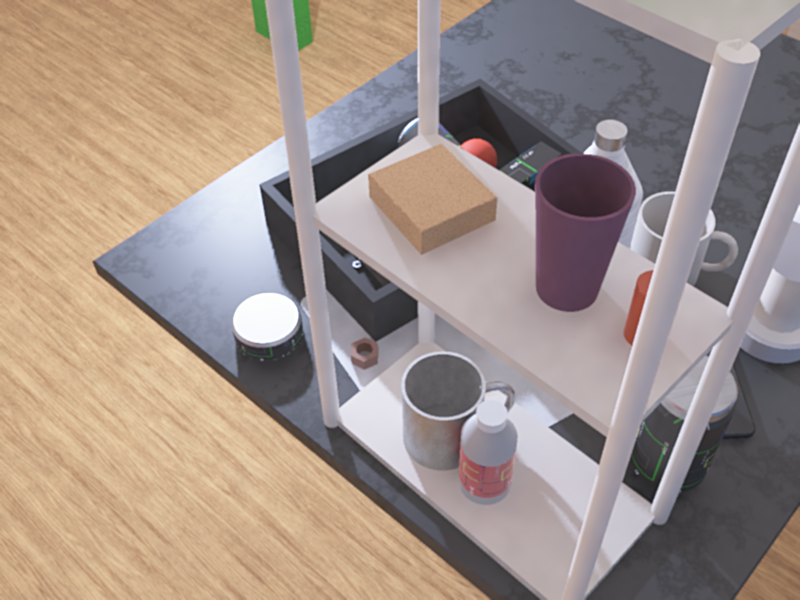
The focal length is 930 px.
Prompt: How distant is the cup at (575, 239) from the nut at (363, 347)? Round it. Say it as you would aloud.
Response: Fifty centimetres.

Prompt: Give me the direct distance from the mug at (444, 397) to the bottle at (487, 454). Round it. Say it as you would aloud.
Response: Fifteen centimetres.

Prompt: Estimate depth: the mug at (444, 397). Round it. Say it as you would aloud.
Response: One hundred five centimetres.

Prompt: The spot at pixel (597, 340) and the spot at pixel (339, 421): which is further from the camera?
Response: The spot at pixel (339, 421).

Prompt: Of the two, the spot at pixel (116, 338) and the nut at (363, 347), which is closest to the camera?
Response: The nut at (363, 347).

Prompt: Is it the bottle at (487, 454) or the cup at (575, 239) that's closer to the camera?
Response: The cup.

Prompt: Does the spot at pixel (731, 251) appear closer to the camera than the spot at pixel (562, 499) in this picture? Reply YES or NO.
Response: NO.

